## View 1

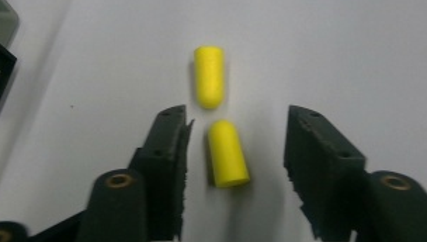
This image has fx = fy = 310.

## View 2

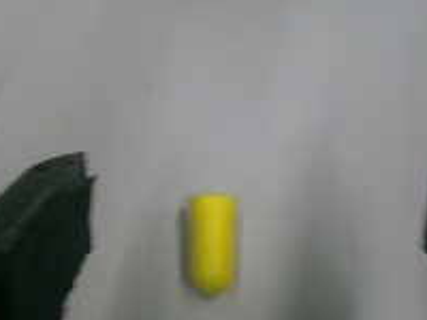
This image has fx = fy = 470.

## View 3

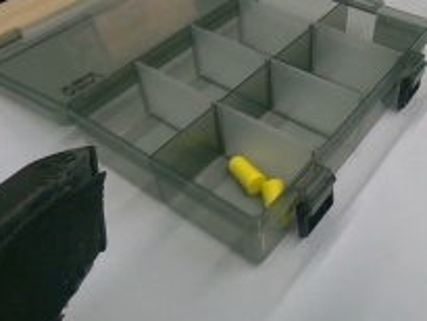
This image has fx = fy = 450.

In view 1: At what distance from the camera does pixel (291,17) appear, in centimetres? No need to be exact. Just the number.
14
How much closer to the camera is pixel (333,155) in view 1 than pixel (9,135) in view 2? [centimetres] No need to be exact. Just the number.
7
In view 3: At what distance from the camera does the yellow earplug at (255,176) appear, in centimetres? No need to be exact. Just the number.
24
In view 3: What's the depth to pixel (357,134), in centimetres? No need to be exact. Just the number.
25
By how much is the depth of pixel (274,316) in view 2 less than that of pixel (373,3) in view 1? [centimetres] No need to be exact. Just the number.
3
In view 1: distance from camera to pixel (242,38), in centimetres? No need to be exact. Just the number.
14
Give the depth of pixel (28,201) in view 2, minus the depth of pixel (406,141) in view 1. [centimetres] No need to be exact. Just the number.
-5
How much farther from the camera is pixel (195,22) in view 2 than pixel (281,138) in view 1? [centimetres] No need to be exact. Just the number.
4
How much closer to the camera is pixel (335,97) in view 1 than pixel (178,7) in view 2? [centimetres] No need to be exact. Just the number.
3
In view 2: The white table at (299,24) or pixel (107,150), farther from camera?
white table at (299,24)
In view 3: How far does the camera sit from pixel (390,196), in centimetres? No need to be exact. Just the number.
24
